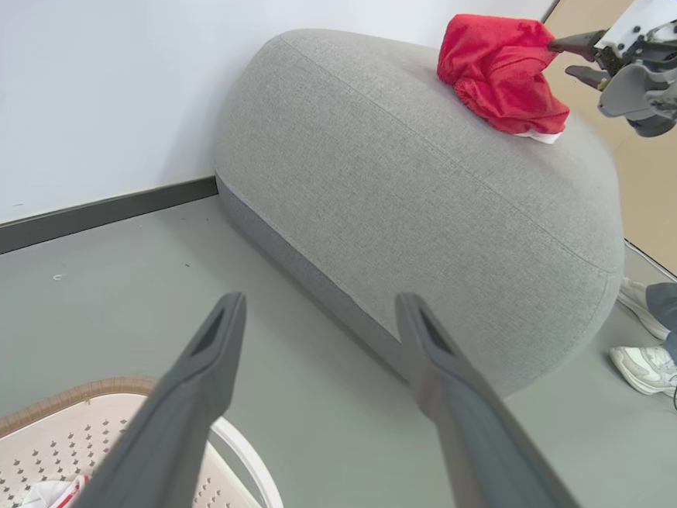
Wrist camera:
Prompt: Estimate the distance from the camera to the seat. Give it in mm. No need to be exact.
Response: roughly 422 millimetres

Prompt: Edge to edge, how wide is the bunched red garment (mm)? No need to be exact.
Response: roughly 128 millimetres

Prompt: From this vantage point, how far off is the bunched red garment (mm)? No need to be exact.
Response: roughly 426 millimetres

